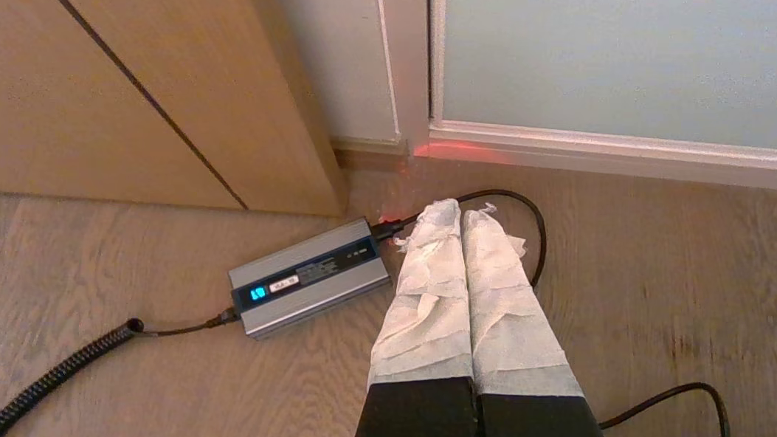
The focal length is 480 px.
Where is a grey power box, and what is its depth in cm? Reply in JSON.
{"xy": [296, 282], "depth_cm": 70.3}
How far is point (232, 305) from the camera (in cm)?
75.0
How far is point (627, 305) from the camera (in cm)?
72.7
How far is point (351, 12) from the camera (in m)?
0.533
